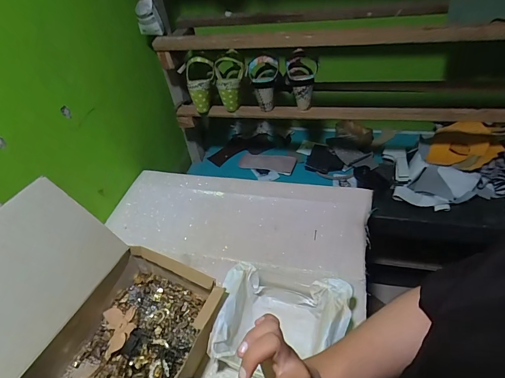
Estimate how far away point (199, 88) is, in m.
0.837
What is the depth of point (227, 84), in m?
0.835
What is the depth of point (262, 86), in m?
0.808
